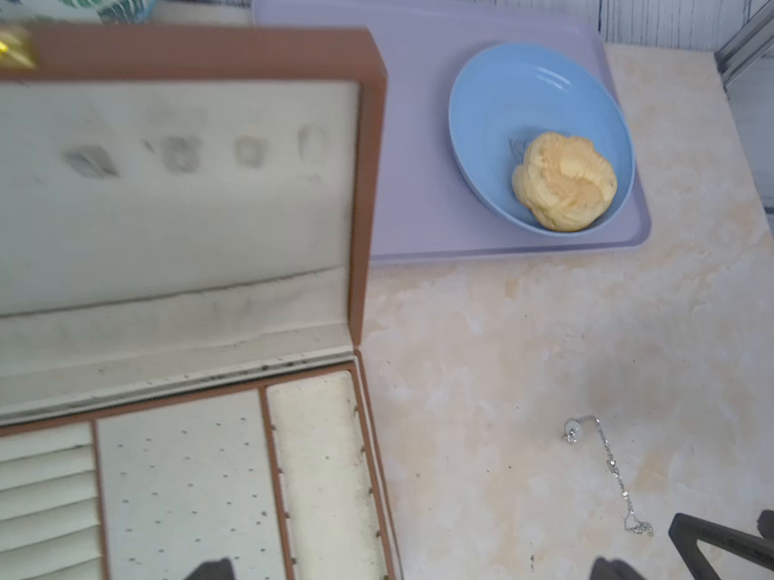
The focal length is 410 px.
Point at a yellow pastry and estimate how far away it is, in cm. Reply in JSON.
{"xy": [565, 180], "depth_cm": 37.5}
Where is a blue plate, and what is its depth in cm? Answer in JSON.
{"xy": [523, 93], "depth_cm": 43.4}
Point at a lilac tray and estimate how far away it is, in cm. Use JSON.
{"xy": [433, 221], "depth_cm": 37.7}
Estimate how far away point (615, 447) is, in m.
0.374
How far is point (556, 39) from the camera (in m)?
0.476
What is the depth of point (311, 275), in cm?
24.1
